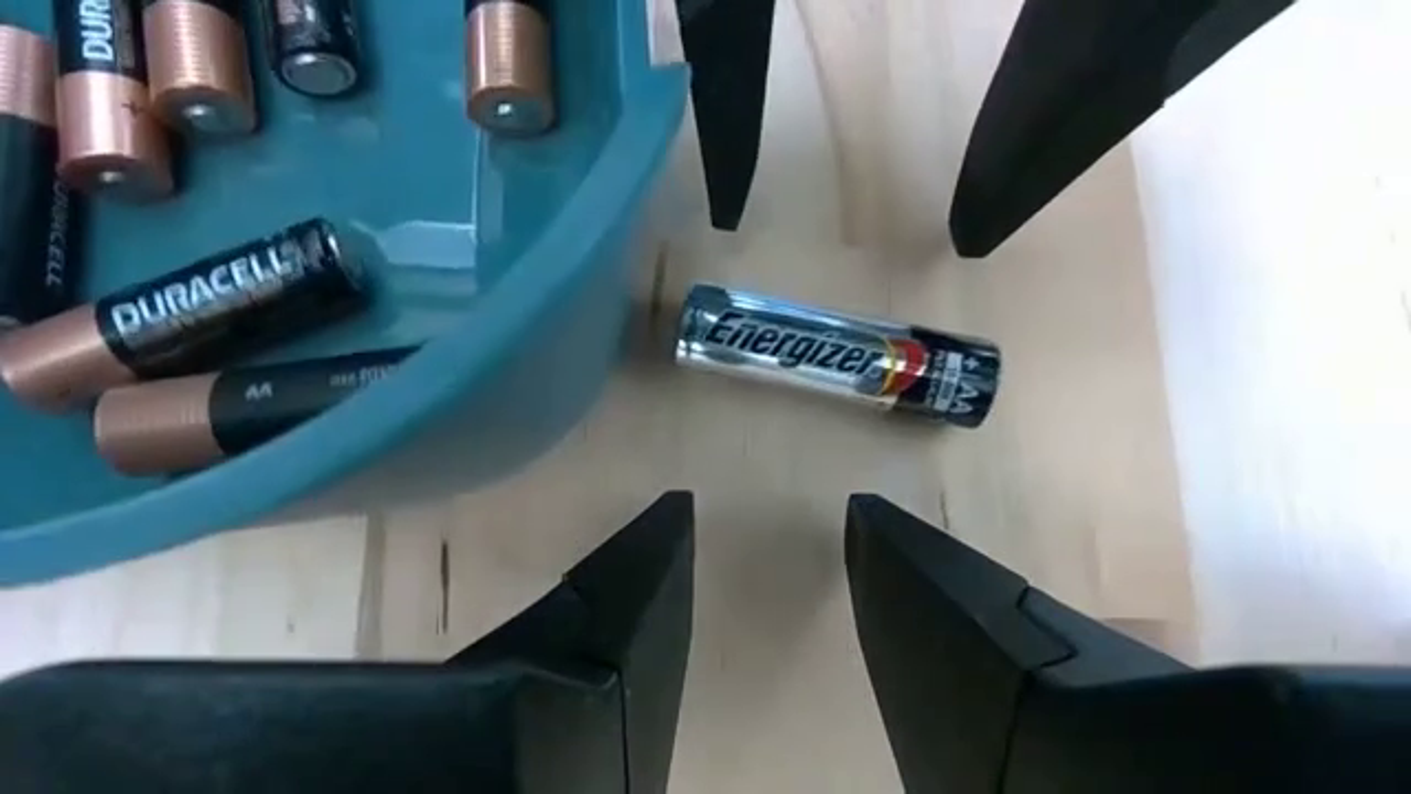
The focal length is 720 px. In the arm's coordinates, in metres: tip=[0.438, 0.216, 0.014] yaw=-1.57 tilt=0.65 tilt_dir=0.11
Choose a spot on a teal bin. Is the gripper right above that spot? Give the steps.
Teal bin: at (477, 263)
Where the gripper would land: (778, 531)
Gap right in the image ≈ -0.050 m
Gap up in the image ≈ 0.045 m
Image right, in the arm's axes = (cos(yaw), sin(yaw)) = (cos(-1.57), sin(-1.57)) = (0.001, -1.000)
Image up, in the arm's axes = (-sin(yaw), cos(yaw)) = (1.000, 0.001)
Move = gap right × image right + gap up × image up = -0.050 × (0.001, -1.000) + 0.045 × (1.000, 0.001) = (0.045, 0.050) m
New position = tip + move = (0.438, 0.216) + (0.045, 0.050) = (0.483, 0.266) m
Length of the move = √(0.045² + 0.050²) = 0.067 m
Lined up (within 0.02 m)? 0.067 ≥ 0.02, so no
